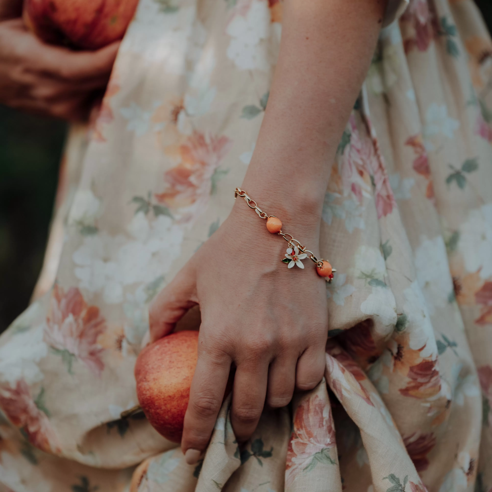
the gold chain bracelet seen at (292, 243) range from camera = 0.354 m.
